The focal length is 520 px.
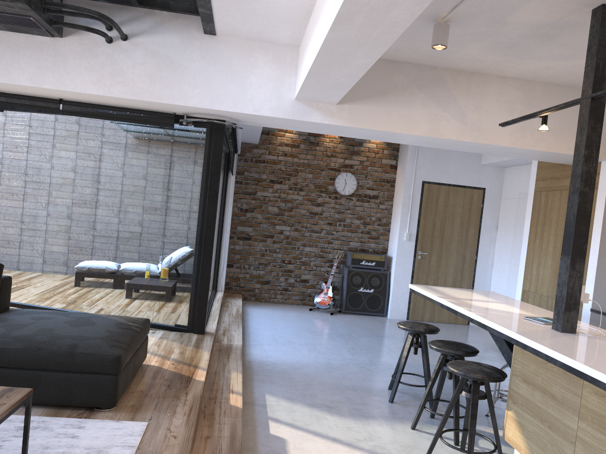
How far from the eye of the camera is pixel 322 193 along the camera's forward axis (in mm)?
8196

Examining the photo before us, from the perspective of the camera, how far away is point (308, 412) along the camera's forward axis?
3865 millimetres

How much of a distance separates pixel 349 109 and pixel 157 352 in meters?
2.62

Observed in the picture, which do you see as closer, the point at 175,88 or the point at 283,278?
the point at 175,88

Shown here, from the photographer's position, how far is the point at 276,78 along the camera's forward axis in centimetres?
447

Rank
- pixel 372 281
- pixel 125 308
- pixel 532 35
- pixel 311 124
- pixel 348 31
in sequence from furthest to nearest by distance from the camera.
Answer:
pixel 372 281 > pixel 125 308 > pixel 311 124 > pixel 532 35 > pixel 348 31

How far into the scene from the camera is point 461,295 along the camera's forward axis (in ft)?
14.6

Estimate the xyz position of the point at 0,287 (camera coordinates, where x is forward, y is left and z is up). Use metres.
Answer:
(3.68, 2.12, -0.36)

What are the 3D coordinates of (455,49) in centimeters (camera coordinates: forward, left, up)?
(413, -120, 146)

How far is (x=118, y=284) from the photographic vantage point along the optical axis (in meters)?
5.19

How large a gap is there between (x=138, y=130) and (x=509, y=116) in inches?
137

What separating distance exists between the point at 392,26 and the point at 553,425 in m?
2.12

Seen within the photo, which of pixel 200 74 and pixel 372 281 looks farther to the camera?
pixel 372 281

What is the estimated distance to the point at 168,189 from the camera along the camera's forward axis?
5.08 m

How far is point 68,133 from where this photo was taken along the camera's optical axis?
5.25 meters

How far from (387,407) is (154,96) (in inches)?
125

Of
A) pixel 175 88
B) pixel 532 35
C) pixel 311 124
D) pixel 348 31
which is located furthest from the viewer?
pixel 311 124

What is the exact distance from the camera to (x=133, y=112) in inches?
188

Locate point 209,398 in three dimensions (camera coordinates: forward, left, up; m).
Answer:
(3.68, 0.66, -1.14)

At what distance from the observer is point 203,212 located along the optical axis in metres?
4.98

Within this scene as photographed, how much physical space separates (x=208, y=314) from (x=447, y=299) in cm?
292

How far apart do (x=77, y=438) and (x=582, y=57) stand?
4.28m

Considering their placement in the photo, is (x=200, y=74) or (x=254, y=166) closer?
(x=200, y=74)
